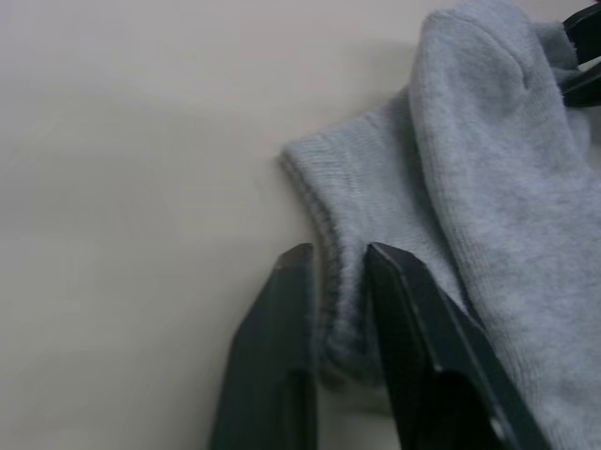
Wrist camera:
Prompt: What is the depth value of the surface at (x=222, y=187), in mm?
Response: Looks like 104 millimetres.

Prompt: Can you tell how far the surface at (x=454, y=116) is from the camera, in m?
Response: The depth is 0.112 metres.

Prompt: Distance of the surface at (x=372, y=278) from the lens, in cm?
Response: It's 8.5 centimetres away.

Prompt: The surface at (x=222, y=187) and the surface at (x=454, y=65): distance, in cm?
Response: Somewhere around 8.1 centimetres.

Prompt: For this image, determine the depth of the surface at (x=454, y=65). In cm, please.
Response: The depth is 11.6 centimetres.

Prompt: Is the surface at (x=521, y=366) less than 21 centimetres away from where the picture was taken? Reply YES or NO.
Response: YES

